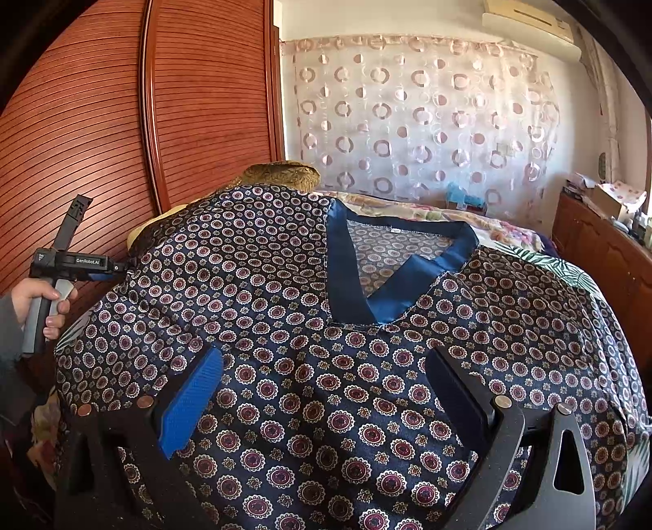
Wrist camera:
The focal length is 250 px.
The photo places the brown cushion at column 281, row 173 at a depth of 46cm.
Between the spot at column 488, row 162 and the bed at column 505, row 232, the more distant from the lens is the spot at column 488, row 162.
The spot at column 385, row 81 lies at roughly 145cm from the camera.
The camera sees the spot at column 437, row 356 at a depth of 10cm.
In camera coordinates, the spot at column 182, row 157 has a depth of 74cm.
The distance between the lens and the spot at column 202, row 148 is 80cm.
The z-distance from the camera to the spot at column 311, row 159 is 208cm.
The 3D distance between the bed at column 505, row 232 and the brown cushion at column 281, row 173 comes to 112cm.
